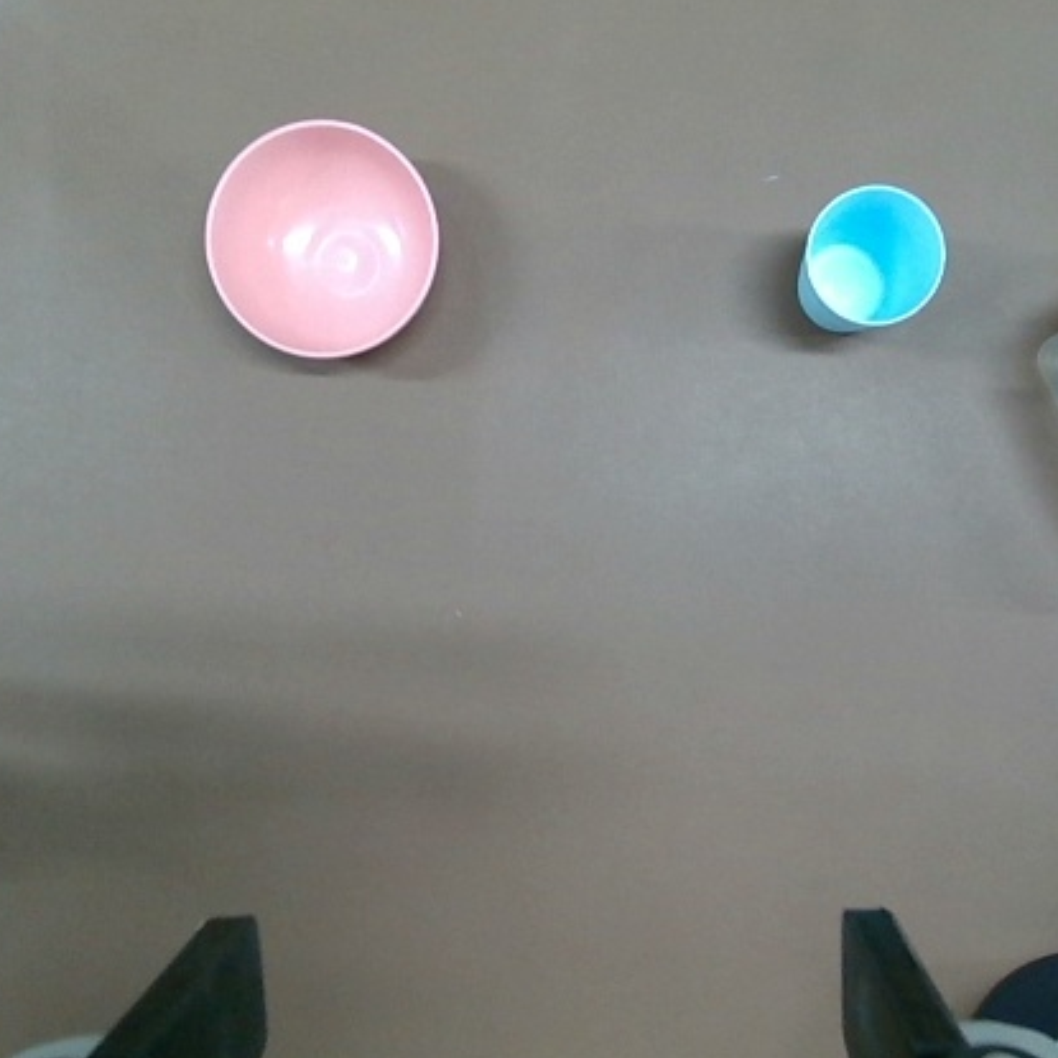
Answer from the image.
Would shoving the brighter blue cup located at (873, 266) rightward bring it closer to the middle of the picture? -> no
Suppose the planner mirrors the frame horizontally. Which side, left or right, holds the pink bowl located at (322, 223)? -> right
